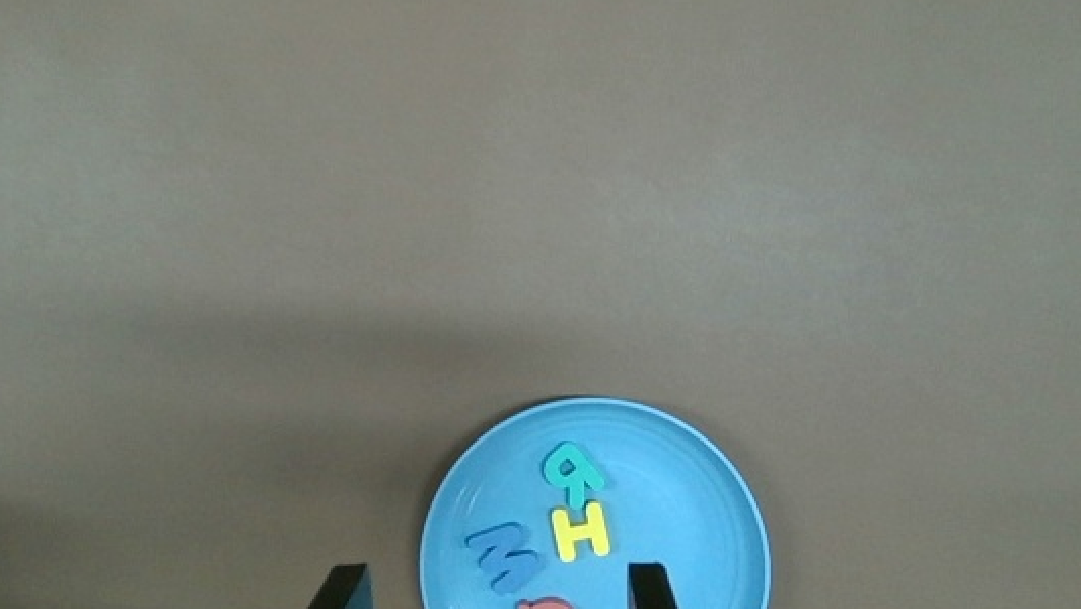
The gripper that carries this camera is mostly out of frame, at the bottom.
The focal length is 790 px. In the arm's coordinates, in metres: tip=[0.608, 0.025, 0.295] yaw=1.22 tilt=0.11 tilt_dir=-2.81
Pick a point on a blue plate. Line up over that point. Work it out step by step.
Blue plate: at (583, 488)
Where the gripper would land: (561, 402)
Offset right in the picture ~ 0.011 m
Offset up in the picture ~ -0.053 m
Picture right, in the arm's axes = (cos(yaw), sin(yaw)) = (cos(1.22), sin(1.22)) = (0.344, 0.939)
Picture up, in the arm's axes = (-sin(yaw), cos(yaw)) = (-0.939, 0.344)
Move = offset right * picture right + offset up * picture up = 0.011 * (0.344, 0.939) + (-0.053) * (-0.939, 0.344) = (0.054, -0.008) m
Goal = tip + move = (0.608, 0.025) + (0.054, -0.008) = (0.662, 0.017) m
Length of the move = sqrt(0.054**2 + (-0.008)**2) = 0.055 m
Already lined up (within 0.02 m)? 0.055 >= 0.02, so no
